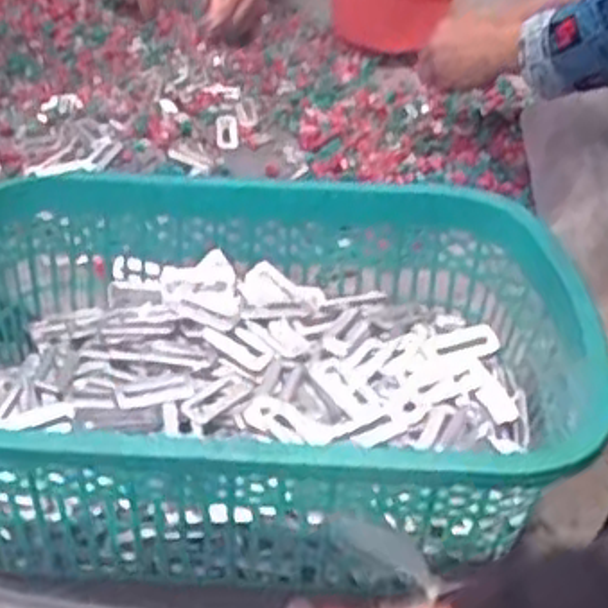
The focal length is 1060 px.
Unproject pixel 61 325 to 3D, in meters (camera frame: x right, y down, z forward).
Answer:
(-0.201, 0.018, 0.867)

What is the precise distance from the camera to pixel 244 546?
68.1 cm

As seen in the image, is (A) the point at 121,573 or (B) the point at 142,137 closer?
(A) the point at 121,573

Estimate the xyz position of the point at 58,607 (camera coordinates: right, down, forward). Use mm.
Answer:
(-159, 196, 665)

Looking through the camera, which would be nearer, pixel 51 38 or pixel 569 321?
pixel 569 321

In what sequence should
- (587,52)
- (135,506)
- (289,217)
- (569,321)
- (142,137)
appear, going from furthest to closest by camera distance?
(142,137) → (587,52) → (289,217) → (569,321) → (135,506)

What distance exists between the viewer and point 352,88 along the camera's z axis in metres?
1.547

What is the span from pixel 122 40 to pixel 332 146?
1.588 ft

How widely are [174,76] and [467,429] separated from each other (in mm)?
900

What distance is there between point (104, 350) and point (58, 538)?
194mm

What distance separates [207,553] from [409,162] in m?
0.704

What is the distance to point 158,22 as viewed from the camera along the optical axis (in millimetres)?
1753

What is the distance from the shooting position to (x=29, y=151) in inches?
50.39

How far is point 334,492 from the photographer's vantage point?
62.9 cm

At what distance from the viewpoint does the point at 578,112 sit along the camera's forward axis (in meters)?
1.252

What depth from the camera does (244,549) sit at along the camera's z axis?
0.683 meters

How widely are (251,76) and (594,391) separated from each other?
39.74 inches

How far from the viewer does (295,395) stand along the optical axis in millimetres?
789

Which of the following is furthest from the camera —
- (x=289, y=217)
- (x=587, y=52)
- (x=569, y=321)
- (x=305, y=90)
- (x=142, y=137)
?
(x=305, y=90)

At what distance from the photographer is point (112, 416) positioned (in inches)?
29.52

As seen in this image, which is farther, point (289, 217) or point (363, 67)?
point (363, 67)

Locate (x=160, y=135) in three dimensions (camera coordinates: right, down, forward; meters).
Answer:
(-0.178, -0.208, 1.316)

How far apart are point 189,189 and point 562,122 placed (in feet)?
1.893
